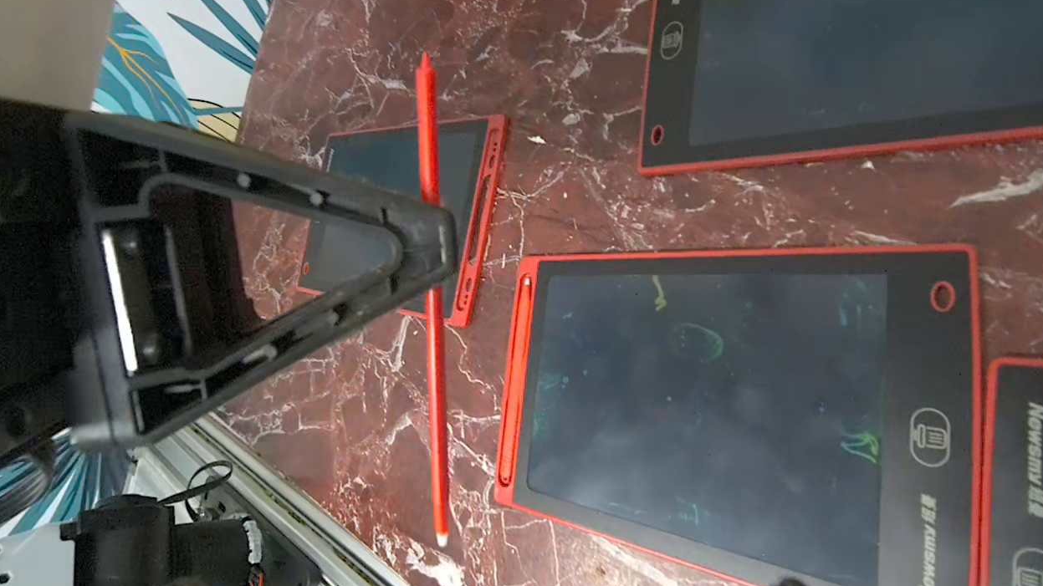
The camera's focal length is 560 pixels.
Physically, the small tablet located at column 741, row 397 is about twenty-two centimetres in length.
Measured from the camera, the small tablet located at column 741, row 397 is twenty-seven centimetres away.
